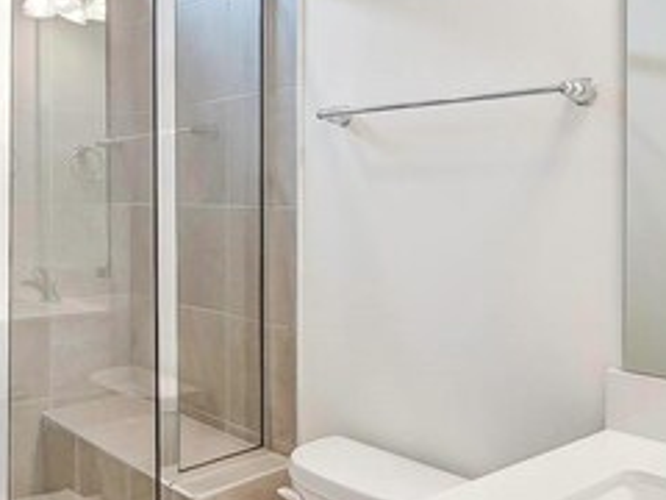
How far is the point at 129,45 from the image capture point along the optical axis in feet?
5.89

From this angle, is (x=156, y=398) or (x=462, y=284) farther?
(x=156, y=398)

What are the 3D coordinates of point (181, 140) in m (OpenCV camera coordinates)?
(-0.38, -0.28, 1.88)

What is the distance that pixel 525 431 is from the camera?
4.71 feet

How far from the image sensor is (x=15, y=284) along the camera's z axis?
1617 millimetres

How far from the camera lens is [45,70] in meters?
1.67

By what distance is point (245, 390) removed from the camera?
1981 millimetres

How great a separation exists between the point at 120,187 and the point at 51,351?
414 mm

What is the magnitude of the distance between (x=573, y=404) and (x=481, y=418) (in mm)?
203

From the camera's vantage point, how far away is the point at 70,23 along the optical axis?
5.59 feet

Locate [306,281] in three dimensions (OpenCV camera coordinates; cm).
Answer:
(-7, 7, 189)

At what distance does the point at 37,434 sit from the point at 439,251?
990mm

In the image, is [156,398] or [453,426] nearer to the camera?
[453,426]

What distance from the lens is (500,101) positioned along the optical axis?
1.43 m

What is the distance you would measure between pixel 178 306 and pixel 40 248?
370mm

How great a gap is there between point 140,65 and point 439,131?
2.50 ft

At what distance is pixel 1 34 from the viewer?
1.56m

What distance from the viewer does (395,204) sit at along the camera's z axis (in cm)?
165

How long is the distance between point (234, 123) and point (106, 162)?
13.5 inches

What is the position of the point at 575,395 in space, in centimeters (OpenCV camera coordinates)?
(42, 25, 136)
